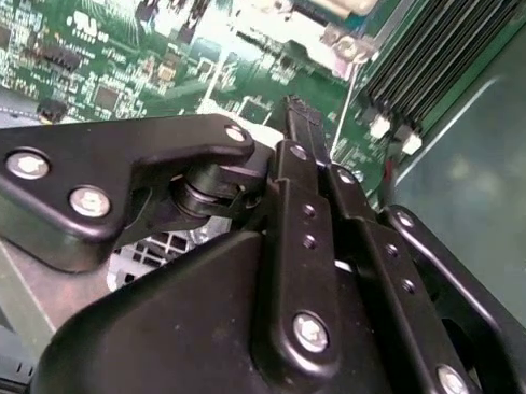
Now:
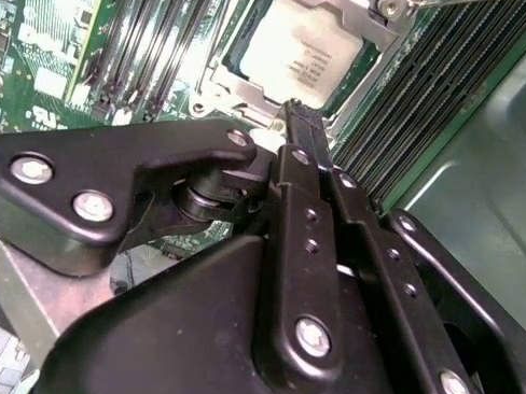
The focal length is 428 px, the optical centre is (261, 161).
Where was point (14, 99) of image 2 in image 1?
[56, 4]
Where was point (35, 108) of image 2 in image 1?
[76, 14]
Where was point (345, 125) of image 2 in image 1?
[390, 36]
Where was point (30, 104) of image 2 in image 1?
[72, 10]
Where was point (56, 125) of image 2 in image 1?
[97, 33]
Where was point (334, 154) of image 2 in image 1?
[376, 68]
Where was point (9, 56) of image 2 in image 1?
out of view
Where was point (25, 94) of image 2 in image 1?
out of view
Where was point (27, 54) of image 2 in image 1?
out of view
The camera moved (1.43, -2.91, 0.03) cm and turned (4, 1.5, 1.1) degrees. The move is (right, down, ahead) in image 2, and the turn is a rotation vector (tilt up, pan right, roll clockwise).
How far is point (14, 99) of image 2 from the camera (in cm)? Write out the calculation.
In image 1: (56, 4)
Lens distortion: small
Corrected for the turn = (56, 4) rotated by (-4, -1.5, -1.1) degrees = (44, 39)
Parallax in y = 39 - 99 = -60 px
Pixels from centre = 39 - 161 = -122 px
Depth = (focal length * move down - pixels from centre * move ahead) / parallax = (428 * (-2.91) - (-122) * 0.03) / (-60) = (-1245.48 - (-3.66)) / (-60) = -1241.82 / (-60) = 20.7 cm
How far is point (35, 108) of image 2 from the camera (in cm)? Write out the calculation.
In image 1: (76, 14)
Lens distortion: small
Corrected for the turn = (76, 14) rotated by (-4, -1.5, -1.1) degrees = (64, 49)
Parallax in y = 49 - 108 = -59 px
Pixels from centre = 49 - 161 = -112 px
Depth = (focal length * move down - pixels from centre * move ahead) / parallax = (428 * (-2.91) - (-112) * 0.03) / (-59) = (-1245.48 - (-3.36)) / (-59) = -1242.12 / (-59) = 21.1 cm
